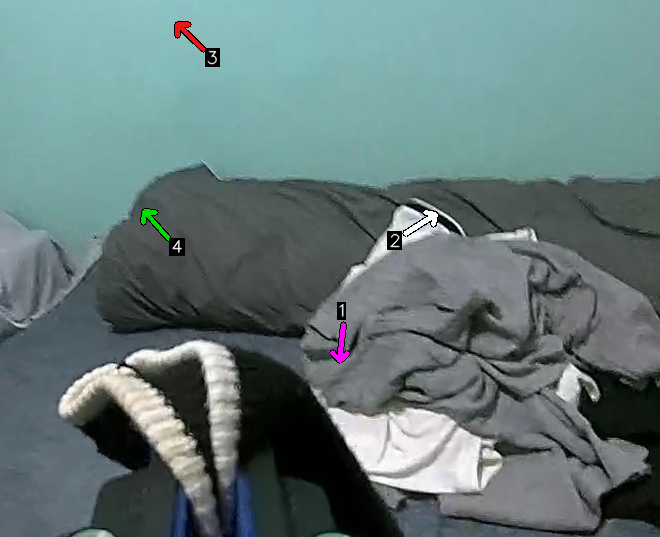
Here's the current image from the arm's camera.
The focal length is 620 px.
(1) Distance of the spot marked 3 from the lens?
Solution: ~128.6 cm.
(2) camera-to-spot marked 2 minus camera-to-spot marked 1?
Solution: ~19.2 cm.
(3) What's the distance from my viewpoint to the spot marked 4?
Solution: ~120.7 cm.
